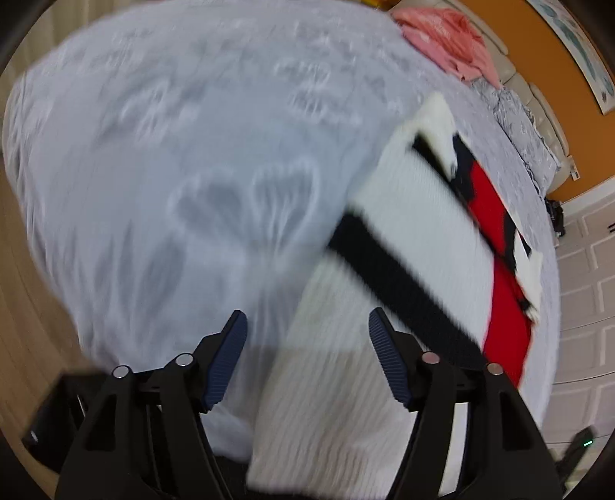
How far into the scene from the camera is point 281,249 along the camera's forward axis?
0.153 m

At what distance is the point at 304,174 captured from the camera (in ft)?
0.580

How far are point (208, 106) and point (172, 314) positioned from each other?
163 millimetres

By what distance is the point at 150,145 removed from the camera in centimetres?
13.3

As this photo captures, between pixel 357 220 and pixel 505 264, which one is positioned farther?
pixel 505 264

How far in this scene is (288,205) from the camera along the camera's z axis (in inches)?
6.44

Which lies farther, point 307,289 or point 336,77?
point 336,77

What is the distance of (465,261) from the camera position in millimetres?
237

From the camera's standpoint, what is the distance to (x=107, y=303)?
0.105 m

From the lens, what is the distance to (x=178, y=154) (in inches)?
5.52

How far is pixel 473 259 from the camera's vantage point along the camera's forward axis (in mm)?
249

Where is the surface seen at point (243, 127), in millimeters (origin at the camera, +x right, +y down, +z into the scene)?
(-50, -98, 167)

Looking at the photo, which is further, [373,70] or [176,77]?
[373,70]

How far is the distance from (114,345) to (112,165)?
122mm

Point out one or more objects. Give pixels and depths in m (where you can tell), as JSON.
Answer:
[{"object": "bed", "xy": [173, 135], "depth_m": 0.142}, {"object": "pink clothes", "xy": [450, 39]}]

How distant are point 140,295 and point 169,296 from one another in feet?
0.064

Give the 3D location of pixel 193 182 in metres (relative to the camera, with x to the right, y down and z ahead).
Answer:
(-0.075, -0.046, 0.140)

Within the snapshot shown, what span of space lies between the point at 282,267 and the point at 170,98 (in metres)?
0.174
